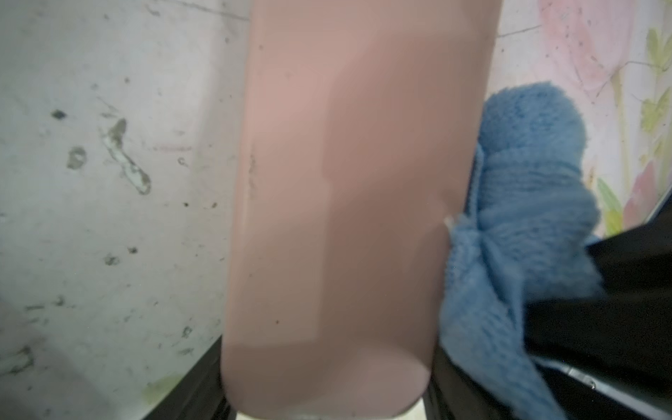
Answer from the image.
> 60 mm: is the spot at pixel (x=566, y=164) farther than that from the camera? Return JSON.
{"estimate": true}
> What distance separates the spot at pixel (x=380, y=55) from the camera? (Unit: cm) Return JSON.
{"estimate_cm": 6.3}
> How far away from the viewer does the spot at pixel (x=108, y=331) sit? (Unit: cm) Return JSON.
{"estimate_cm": 7.8}
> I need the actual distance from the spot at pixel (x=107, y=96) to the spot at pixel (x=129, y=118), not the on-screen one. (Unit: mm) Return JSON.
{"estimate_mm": 7}
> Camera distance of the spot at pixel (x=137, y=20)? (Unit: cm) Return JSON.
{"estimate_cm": 6.6}
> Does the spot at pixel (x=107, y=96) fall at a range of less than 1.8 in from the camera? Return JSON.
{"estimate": false}
